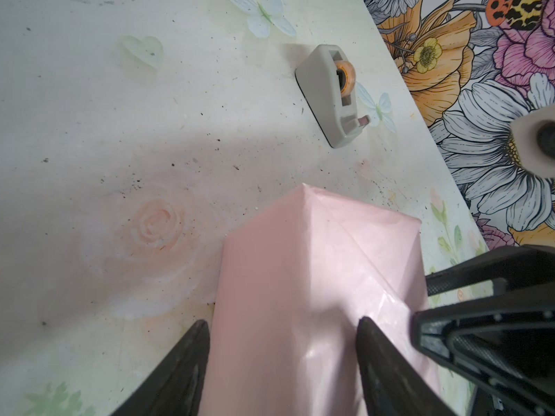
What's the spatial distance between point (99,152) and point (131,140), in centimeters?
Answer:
2.4 cm
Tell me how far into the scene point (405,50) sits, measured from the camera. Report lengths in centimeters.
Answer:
55.1 cm
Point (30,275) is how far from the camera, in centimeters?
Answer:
14.6 cm
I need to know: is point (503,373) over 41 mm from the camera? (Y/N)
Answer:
Y
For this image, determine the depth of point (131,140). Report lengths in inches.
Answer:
7.6 in
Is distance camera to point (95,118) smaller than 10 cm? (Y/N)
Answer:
N
